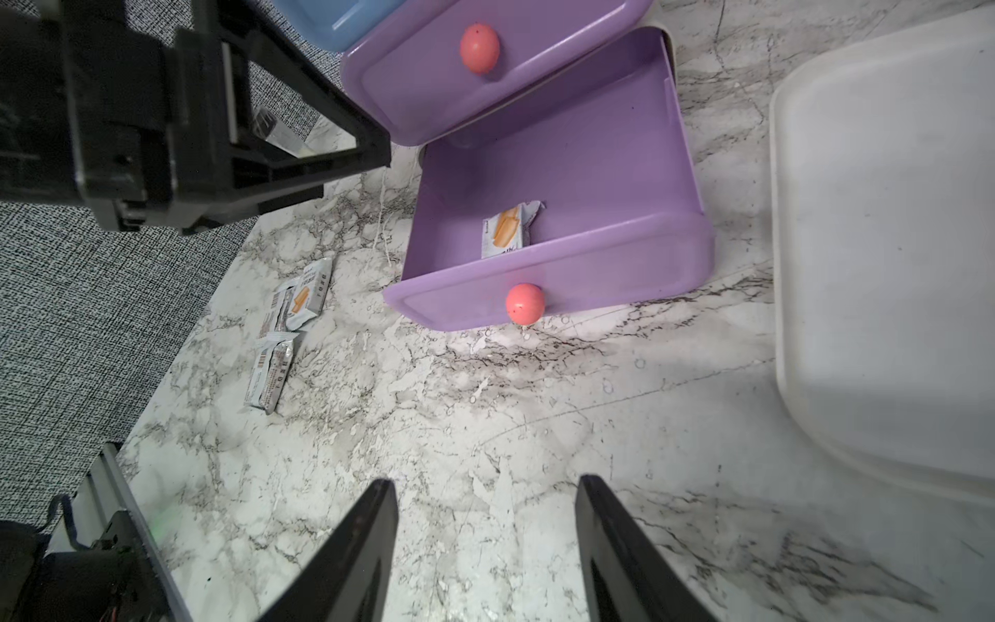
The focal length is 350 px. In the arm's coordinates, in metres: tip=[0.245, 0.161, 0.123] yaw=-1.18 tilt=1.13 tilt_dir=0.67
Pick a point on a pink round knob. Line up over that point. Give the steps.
Pink round knob: at (526, 301)
Going straight down, the gripper lands at: (600, 524)
Error right in the picture ≈ -0.011 m
Error up in the picture ≈ 0.102 m
Picture right, in the arm's axes = (cos(yaw), sin(yaw)) = (cos(-1.18), sin(-1.18)) = (0.381, -0.925)
Picture up, in the arm's axes = (-sin(yaw), cos(yaw)) = (0.925, 0.381)
Move = error right * picture right + error up * picture up = -0.011 * (0.381, -0.925) + 0.102 * (0.925, 0.381) = (0.090, 0.049) m
Target = tip + move = (0.245, 0.161) + (0.090, 0.049) = (0.335, 0.210) m
Distance to move = sqrt(0.090^2 + 0.049^2) = 0.102 m
Lined up before the move (within 0.02 m)? 0.102 >= 0.02, so no
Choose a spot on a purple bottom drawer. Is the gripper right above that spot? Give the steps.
Purple bottom drawer: at (582, 147)
Going straight down, the gripper lands at: (600, 524)
Error right in the picture ≈ 0.034 m (measured in the arm's xy plane; from this camera angle, the point appears left of the landing spot)
Error up in the picture ≈ 0.246 m
Picture right, in the arm's axes = (cos(yaw), sin(yaw)) = (cos(-1.18), sin(-1.18)) = (0.381, -0.925)
Picture up, in the arm's axes = (-sin(yaw), cos(yaw)) = (0.925, 0.381)
Move = error right * picture right + error up * picture up = 0.034 * (0.381, -0.925) + 0.246 * (0.925, 0.381) = (0.241, 0.062) m
Target = tip + move = (0.245, 0.161) + (0.241, 0.062) = (0.486, 0.223) m
Distance to move = sqrt(0.241^2 + 0.062^2) = 0.249 m
Lined up (within 0.02 m)? 0.249 >= 0.02, so no
